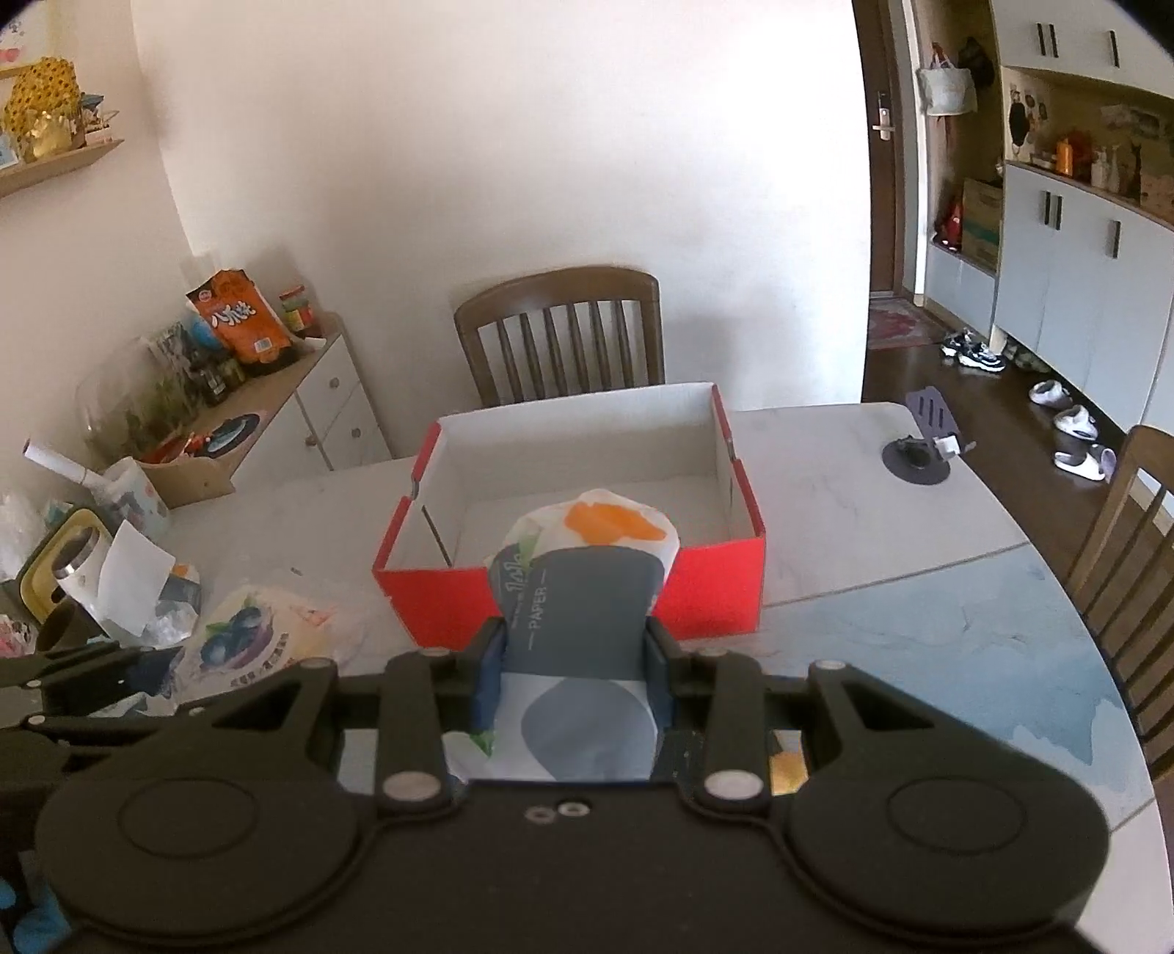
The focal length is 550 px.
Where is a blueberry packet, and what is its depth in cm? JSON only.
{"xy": [249, 639], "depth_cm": 47.9}
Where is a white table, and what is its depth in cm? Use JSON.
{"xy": [843, 499], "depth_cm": 48.9}
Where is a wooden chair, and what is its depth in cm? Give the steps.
Location: (562, 335)
Opposite edges: (460, 346), (660, 320)
Size in the image = √((660 − 460)² + (346 − 320)²) = 202 px
True size ≈ 44.0 cm
Depth = focal length × true size / size in the image = 550 × 44.0 / 202 = 119.8 cm
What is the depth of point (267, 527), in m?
0.627
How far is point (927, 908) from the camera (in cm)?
3.2
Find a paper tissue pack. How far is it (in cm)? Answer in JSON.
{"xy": [580, 586], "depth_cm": 13.9}
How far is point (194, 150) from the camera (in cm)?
82.5
